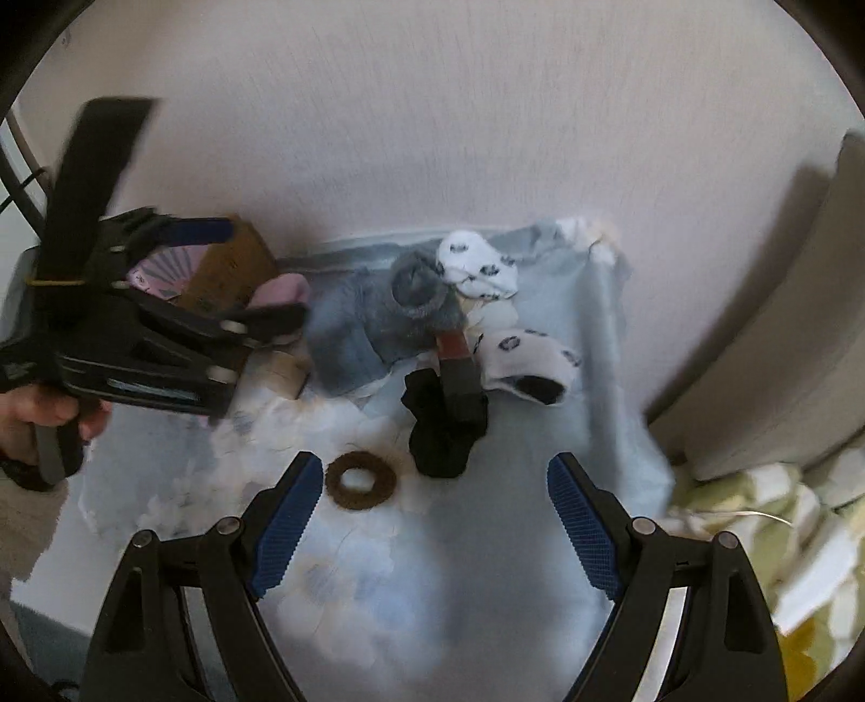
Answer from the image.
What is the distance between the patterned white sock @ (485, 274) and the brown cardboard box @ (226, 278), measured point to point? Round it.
roughly 23 centimeters

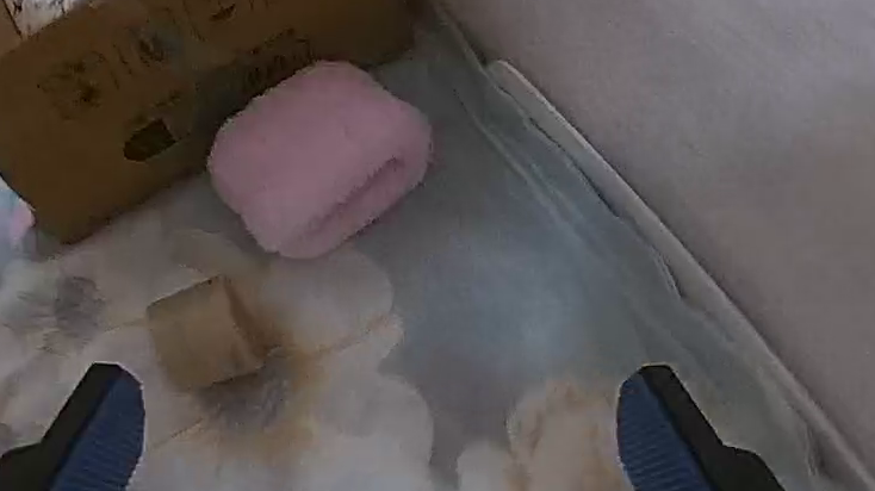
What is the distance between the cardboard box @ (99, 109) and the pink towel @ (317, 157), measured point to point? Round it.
roughly 8 centimeters

